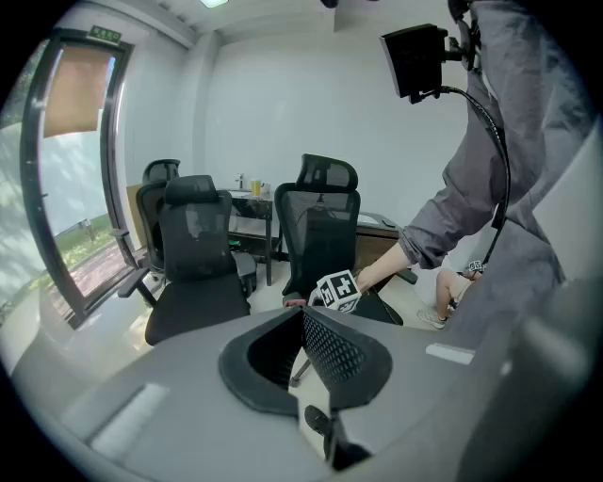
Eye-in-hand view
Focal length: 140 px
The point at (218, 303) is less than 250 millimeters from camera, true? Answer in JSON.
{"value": false}
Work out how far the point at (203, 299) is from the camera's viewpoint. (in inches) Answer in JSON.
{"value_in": 23.8}
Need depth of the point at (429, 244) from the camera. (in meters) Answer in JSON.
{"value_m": 0.226}
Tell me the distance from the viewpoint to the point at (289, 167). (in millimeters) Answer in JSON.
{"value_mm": 1364}
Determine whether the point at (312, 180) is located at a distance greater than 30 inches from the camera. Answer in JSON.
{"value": false}
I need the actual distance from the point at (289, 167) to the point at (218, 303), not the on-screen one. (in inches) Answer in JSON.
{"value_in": 52.3}
